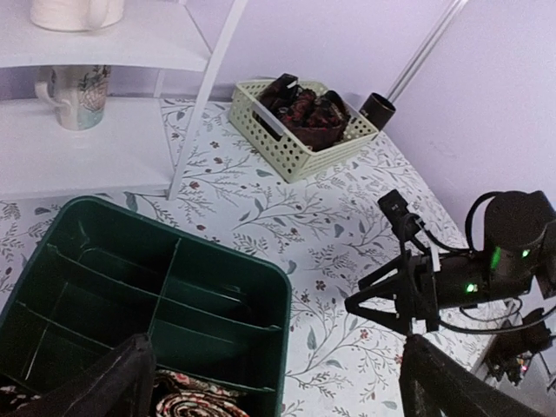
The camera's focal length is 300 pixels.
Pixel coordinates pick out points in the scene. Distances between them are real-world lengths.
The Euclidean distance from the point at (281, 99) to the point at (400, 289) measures 483 mm.
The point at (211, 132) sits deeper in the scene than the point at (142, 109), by 91 mm.
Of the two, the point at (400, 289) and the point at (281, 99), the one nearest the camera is the point at (400, 289).
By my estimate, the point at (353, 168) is 647 mm from the camera.
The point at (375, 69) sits 767 mm from the camera.
